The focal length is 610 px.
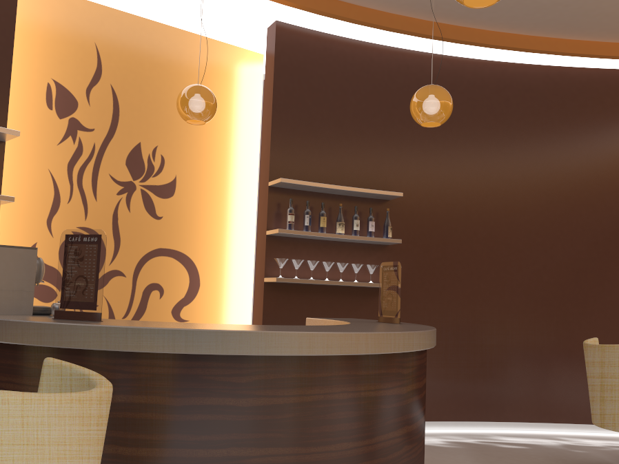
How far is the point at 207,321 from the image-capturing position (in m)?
5.91

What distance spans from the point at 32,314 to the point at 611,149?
585cm

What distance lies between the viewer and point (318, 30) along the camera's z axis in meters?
6.07

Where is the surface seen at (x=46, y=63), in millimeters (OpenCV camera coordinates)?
(-2236, -1432, 5170)

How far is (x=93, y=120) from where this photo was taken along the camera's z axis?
538 cm

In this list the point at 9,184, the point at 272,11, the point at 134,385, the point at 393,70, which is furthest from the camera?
the point at 393,70

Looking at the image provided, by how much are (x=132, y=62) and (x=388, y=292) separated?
3.28 meters

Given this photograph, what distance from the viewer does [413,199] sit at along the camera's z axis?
20.1ft

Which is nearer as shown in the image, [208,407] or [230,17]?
[208,407]

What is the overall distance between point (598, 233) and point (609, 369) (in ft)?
7.11

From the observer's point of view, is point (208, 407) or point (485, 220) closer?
point (208, 407)

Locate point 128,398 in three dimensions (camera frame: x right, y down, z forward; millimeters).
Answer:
(-730, 672, 2437)

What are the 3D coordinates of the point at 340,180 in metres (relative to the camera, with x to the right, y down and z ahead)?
(0.29, -0.49, 5.86)

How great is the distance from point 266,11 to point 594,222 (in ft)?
12.9

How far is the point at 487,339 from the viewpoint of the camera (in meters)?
6.15

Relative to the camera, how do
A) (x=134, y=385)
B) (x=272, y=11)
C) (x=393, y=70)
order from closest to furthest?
(x=134, y=385)
(x=272, y=11)
(x=393, y=70)

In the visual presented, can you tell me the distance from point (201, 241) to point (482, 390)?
3.15 metres

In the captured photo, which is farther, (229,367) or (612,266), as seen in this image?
(612,266)

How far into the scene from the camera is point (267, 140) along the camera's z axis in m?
5.63

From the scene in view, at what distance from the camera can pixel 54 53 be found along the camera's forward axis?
5220 millimetres

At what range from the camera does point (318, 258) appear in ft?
18.7

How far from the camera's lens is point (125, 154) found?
18.1 ft

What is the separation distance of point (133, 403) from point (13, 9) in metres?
3.25
